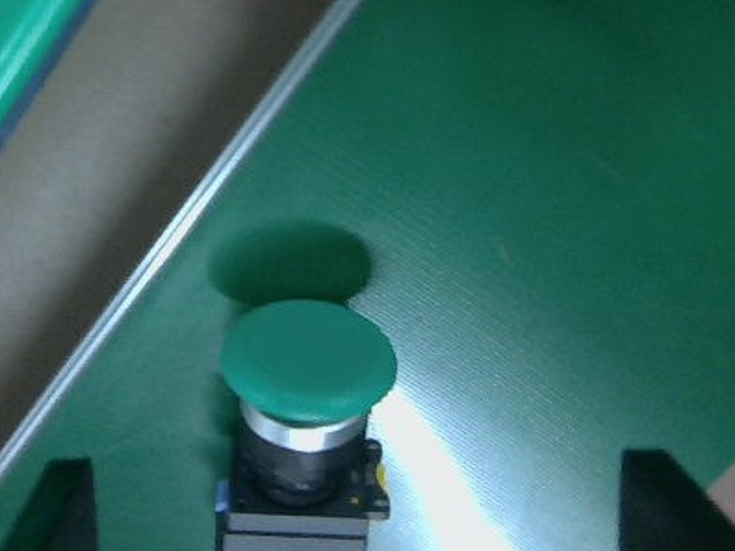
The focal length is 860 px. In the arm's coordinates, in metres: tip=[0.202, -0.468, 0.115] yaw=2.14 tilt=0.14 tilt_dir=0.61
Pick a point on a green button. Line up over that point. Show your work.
Green button: at (310, 362)
Where the gripper would land: (342, 403)
Error right in the picture ≈ -0.006 m
Error up in the picture ≈ 0.005 m
Picture right, in the arm's axes = (cos(yaw), sin(yaw)) = (cos(2.14), sin(2.14)) = (-0.539, 0.842)
Picture up, in the arm's axes = (-sin(yaw), cos(yaw)) = (-0.842, -0.539)
Move = error right * picture right + error up * picture up = -0.006 * (-0.539, 0.842) + 0.005 * (-0.842, -0.539) = (-0.001, -0.008) m
Goal = tip + move = (0.202, -0.468) + (-0.001, -0.008) = (0.201, -0.476) m
Distance to move = sqrt((-0.001)^2 + (-0.008)^2) = 0.008 m
Lined up before the move (within 0.02 m)? 0.008 < 0.02, so yes
